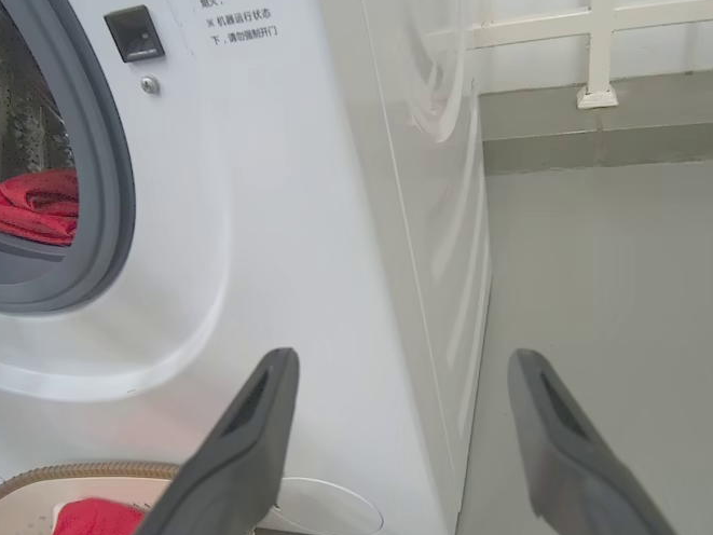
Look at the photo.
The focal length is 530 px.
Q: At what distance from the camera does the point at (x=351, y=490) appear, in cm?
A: 39.7
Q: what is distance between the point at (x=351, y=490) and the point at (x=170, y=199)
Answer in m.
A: 0.253
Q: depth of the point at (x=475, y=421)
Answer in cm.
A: 55.1
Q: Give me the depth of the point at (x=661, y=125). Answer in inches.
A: 32.7
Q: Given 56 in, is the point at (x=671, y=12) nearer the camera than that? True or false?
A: true
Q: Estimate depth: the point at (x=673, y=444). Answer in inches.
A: 18.7
